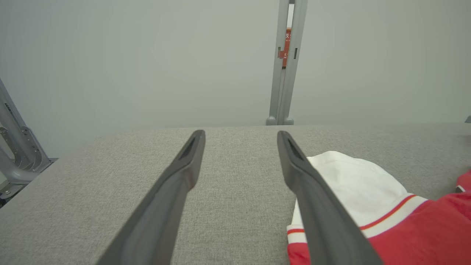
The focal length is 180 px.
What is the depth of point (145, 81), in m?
0.636
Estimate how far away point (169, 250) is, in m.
0.063
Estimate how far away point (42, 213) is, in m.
0.214
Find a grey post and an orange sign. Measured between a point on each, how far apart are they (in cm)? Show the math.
Grey post: at (285, 73), depth ≈ 64.6 cm
Orange sign: at (286, 46), depth ≈ 60.3 cm
Offset across the image ≈ 8.0 cm
Depth offset = 64.6 - 60.3 = 4.3 cm
Total distance = √(offset across the image² + depth offset²) = √(8.0² + 4.3²) = 9.1 cm
